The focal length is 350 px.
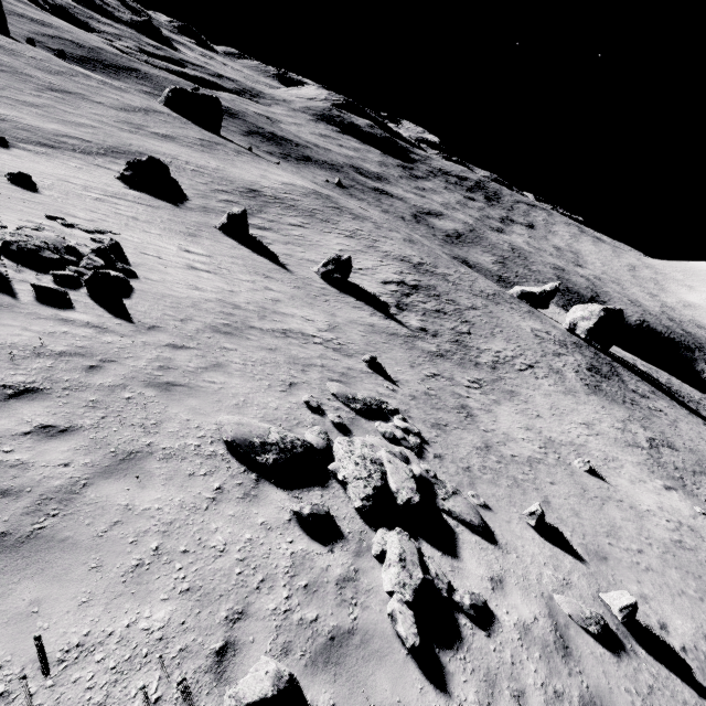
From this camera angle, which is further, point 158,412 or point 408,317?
point 408,317

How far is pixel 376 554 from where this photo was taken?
19.7 ft

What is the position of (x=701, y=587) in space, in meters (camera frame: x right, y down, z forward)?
(10.84, 7.30, 10.99)

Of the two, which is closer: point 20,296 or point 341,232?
point 20,296

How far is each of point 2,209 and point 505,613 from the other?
2129 cm

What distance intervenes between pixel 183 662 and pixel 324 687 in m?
1.60

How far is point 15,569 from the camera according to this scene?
12.3 ft

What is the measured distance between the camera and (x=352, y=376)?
1367 centimetres

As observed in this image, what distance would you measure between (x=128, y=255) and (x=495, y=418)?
18.3m

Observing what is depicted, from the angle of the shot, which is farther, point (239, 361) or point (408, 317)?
point (408, 317)

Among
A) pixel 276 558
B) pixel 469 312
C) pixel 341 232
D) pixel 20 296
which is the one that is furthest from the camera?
pixel 341 232

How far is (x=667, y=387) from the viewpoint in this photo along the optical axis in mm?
53250

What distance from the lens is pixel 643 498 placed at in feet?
53.1

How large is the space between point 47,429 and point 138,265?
1080 centimetres

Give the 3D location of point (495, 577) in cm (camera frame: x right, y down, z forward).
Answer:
(284, 447, 703)

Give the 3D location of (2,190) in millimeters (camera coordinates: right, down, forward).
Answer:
(-17332, -8052, 17469)

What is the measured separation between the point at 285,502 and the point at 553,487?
11.2 metres

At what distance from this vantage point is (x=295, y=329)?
15.6 m

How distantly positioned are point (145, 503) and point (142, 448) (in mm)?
1173

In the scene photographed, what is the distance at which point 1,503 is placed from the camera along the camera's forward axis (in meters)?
4.23

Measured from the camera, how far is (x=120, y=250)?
1431 centimetres

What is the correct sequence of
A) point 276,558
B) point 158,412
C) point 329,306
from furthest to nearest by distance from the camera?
1. point 329,306
2. point 158,412
3. point 276,558

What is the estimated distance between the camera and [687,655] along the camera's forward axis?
7809mm
